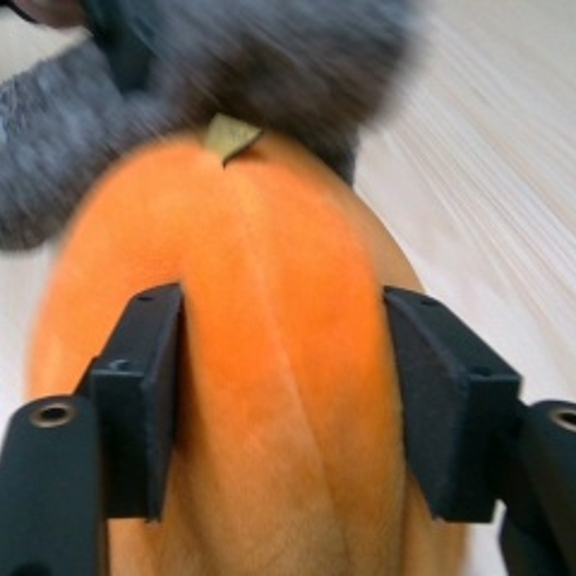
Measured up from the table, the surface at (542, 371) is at 0 millimetres.
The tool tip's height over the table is 95 millimetres.
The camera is 186 millimetres above the table.
